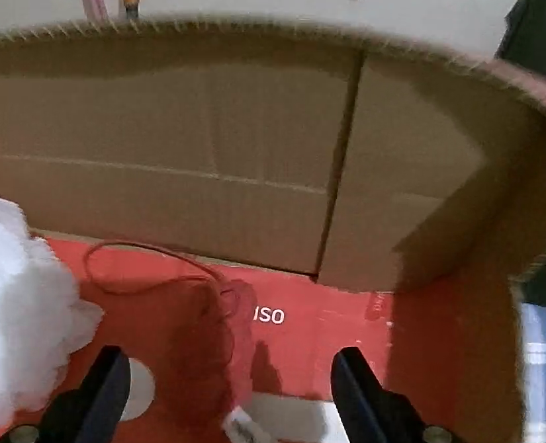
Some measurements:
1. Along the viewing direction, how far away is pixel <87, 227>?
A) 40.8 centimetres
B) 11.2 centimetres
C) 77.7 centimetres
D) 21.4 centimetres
D)
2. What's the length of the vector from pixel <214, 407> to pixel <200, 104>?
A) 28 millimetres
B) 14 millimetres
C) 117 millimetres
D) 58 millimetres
C)
